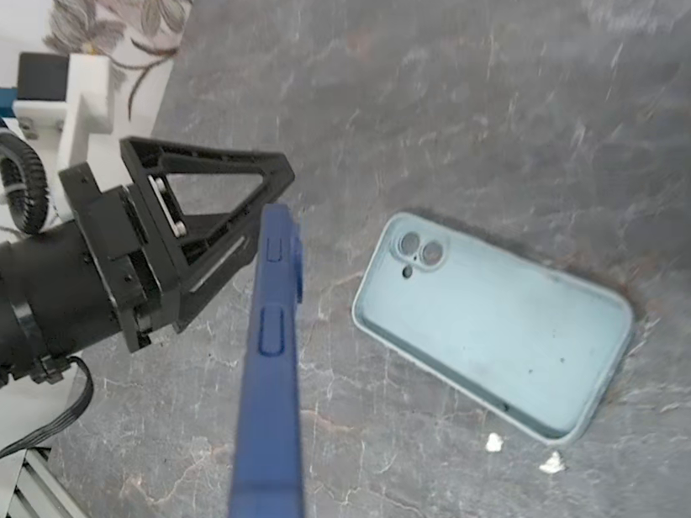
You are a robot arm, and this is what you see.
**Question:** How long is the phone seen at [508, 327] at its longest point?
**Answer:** 0.152 meters

